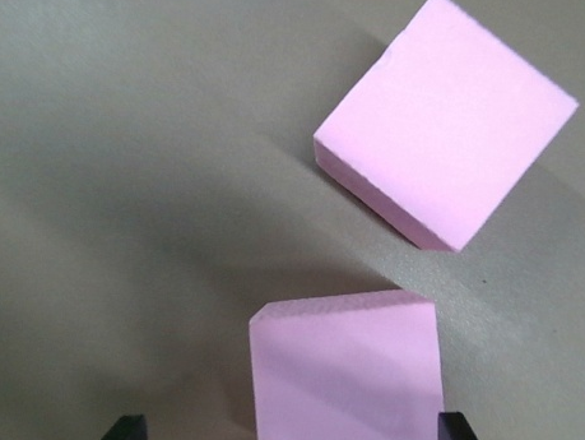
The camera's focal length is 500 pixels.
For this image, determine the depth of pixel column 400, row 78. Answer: Approx. 15.7 cm
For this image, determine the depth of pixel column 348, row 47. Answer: Approx. 21.7 cm
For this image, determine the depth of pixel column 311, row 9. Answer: Approx. 22.0 cm
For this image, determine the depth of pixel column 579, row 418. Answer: Approx. 20.0 cm
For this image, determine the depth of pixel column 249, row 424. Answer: Approx. 21.0 cm
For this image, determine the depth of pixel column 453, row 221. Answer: Approx. 15.4 cm
